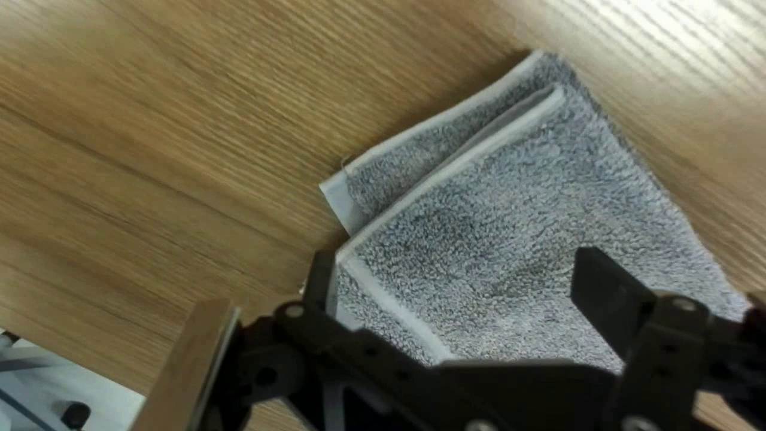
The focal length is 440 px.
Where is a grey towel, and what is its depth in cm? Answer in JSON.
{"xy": [456, 264], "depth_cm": 23.4}
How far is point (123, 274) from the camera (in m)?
0.265
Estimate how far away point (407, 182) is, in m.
0.225
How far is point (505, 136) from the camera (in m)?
0.205
